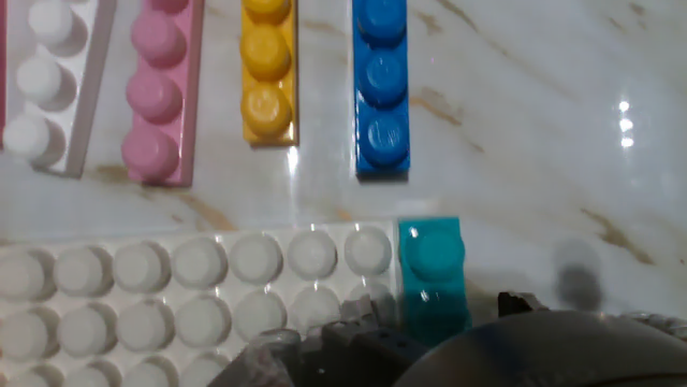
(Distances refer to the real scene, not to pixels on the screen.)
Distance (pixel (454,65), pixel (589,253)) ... 148 mm
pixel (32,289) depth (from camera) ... 265 mm
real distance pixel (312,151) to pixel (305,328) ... 110 mm
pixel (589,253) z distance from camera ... 310 mm
